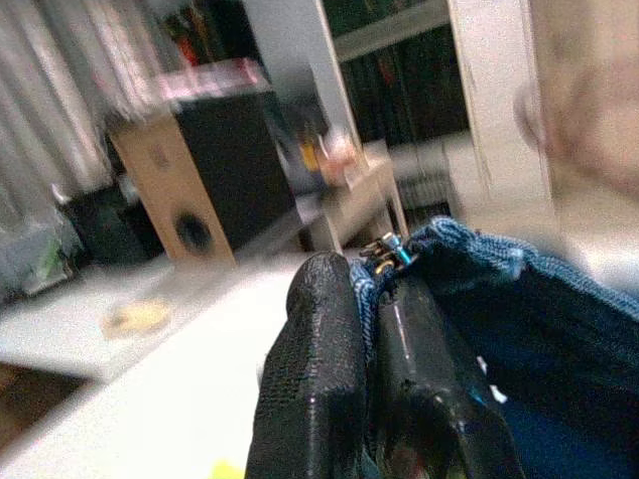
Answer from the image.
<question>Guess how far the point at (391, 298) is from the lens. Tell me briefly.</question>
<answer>Depth: 73 millimetres.</answer>
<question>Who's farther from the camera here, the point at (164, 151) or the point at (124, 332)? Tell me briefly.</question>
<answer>The point at (164, 151), it's more distant.</answer>
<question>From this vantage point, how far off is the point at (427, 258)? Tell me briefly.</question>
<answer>Maybe 79 millimetres.</answer>
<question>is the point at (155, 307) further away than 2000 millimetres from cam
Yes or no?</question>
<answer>No</answer>
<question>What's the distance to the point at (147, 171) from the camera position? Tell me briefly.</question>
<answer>It's roughly 895 millimetres from the lens.</answer>
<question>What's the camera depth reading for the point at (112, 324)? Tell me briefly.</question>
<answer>761 millimetres or so.</answer>
